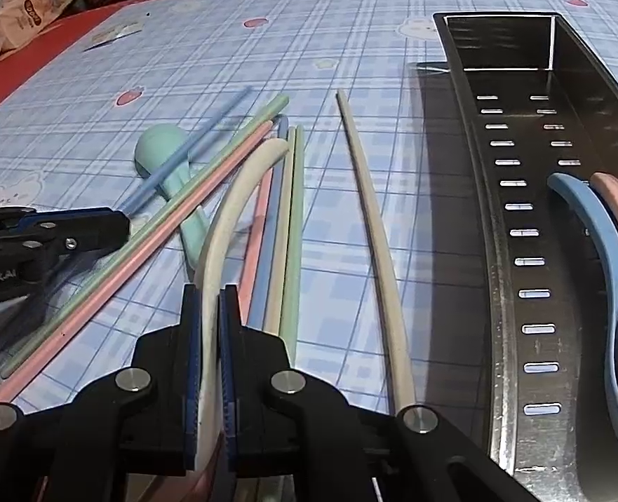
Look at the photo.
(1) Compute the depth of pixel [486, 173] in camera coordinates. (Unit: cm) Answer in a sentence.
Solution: I'd say 15.0 cm.
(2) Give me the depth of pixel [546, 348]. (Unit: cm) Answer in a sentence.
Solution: It's about 14.3 cm away.
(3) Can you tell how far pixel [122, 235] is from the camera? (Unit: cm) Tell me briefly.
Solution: Estimated at 20.4 cm.
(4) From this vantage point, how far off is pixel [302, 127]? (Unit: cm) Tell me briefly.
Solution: Looks like 25.7 cm.
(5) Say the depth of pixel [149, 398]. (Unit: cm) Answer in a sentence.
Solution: The camera is 7.7 cm from pixel [149, 398].
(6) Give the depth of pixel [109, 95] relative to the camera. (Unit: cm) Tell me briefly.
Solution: Close to 34.9 cm.
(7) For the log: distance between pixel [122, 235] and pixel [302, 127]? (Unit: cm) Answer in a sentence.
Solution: I get 12.6 cm.
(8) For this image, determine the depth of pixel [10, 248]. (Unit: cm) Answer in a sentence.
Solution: That's 13.2 cm.
